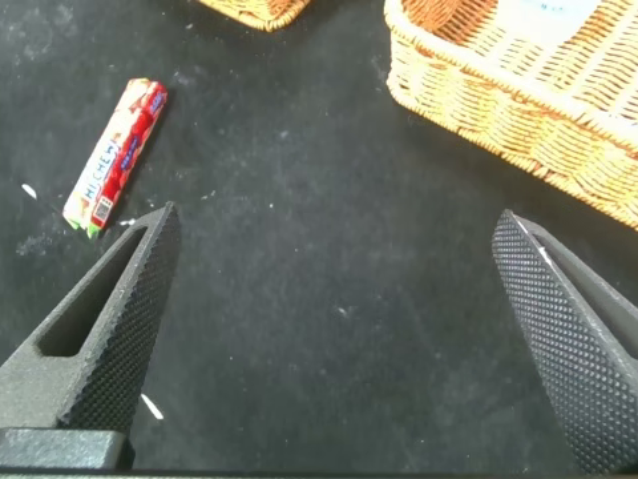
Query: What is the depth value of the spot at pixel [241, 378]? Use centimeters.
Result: Around 26.6 centimeters.
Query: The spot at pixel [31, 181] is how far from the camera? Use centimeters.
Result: The spot at pixel [31, 181] sits about 35.4 centimeters away.
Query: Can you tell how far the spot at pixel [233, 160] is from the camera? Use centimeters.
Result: Its depth is about 32.5 centimeters.
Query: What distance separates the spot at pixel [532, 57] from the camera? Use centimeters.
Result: About 30.5 centimeters from the camera.
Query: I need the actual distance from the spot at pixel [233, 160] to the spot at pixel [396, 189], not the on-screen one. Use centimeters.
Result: Estimated: 12.4 centimeters.
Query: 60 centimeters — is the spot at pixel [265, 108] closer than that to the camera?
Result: Yes.
